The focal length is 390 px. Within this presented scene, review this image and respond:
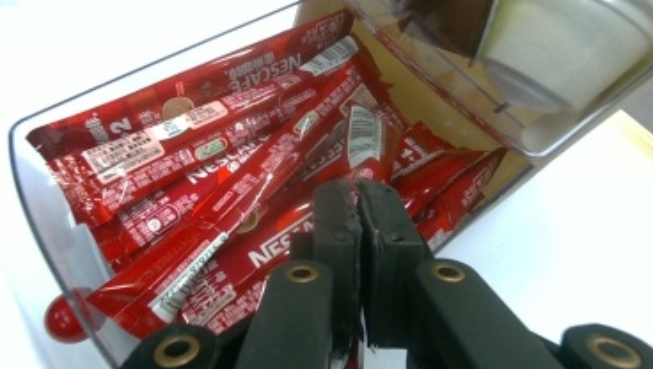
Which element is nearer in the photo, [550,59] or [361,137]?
[550,59]

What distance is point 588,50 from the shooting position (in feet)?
0.341

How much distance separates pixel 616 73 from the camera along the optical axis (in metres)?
0.104

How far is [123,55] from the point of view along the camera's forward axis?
0.768 feet

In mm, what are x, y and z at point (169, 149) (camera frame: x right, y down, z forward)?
(-60, -13, 144)

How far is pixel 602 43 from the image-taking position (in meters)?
0.102

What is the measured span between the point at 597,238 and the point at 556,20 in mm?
222

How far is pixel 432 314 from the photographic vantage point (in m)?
0.064

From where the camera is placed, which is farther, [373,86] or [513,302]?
[513,302]

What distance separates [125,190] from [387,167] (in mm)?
98

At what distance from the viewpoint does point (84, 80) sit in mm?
216

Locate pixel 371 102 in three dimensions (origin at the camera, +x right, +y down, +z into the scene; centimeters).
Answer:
(2.1, -3.9, 18.3)

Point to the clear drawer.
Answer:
(32,192)

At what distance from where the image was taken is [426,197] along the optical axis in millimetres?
151

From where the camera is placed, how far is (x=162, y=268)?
0.123 metres

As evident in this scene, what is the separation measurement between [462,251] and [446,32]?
144 millimetres

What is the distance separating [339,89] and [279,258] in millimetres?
79

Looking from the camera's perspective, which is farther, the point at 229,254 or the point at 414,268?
the point at 229,254
